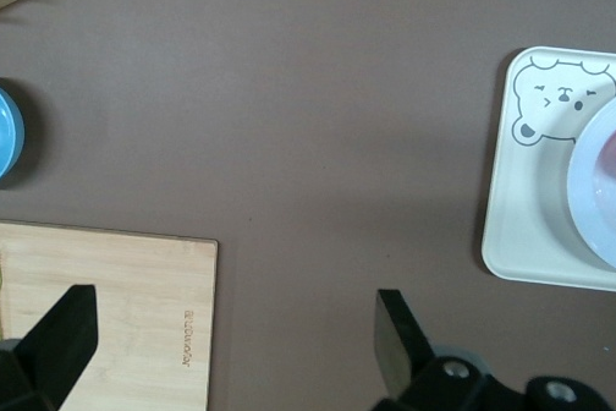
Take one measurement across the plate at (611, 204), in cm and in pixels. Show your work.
Actual span ≈ 18.8 cm
Edge pixels: (610, 100), (610, 264)
Span in the image = 264 - 100 = 164 px
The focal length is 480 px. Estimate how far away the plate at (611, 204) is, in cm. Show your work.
Depth = focal length × actual span / span in the image = 480 × 18.8 / 164 = 55.0 cm
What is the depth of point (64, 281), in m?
0.566
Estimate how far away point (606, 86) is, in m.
0.529
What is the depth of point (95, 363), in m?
0.571
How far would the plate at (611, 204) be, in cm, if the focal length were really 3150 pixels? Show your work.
Depth = focal length × actual span / span in the image = 3150 × 18.8 / 164 = 361.1 cm
